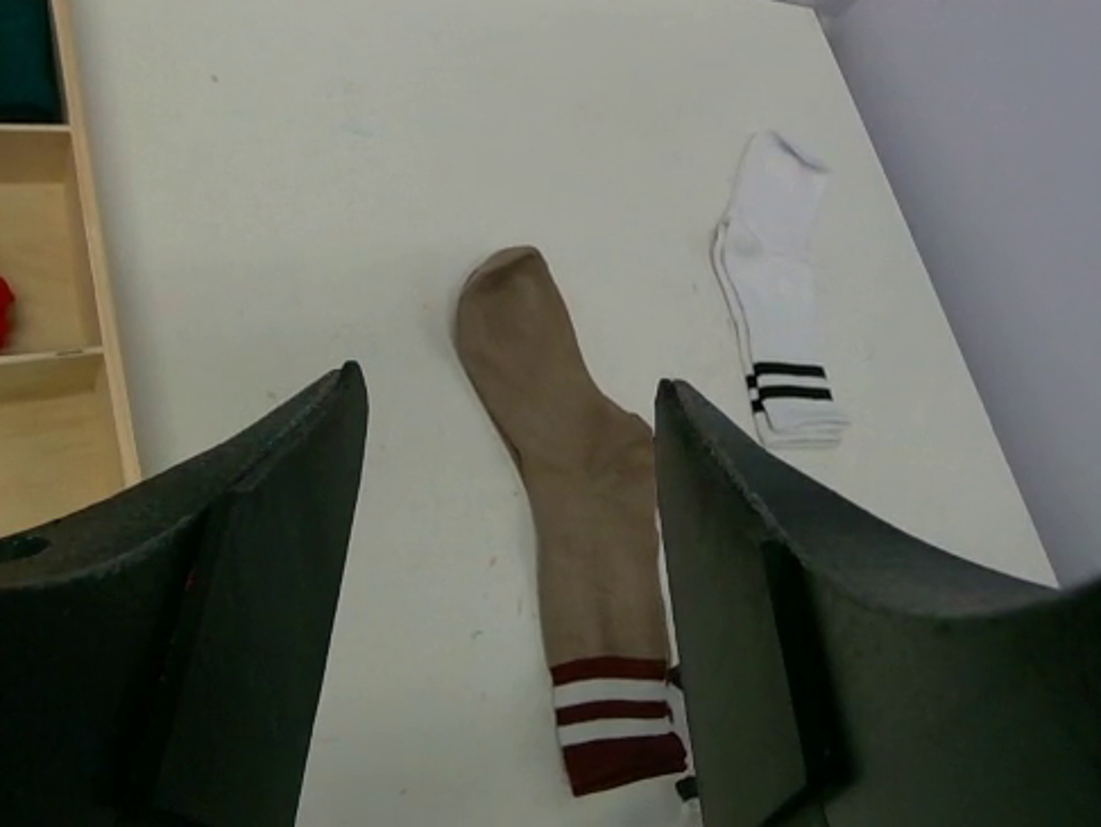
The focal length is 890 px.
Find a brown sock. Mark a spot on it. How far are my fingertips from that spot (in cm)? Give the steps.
Where the fingertips would meet: at (509, 394), depth ≈ 14.9 cm
Brown sock: at (581, 452), depth ≈ 53.5 cm
Forward = object depth - fingertip depth = 53.5 - 14.9 = 38.6 cm
Right of the fingertips ≈ 2.8 cm
Down from the fingertips ≈ 8.1 cm
Distance = √(forward² + right² + down²) = √(38.6² + 2.8² + 8.1²) = 39.5 cm
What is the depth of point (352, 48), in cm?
57.6
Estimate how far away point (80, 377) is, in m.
0.39
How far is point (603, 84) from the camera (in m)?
0.69
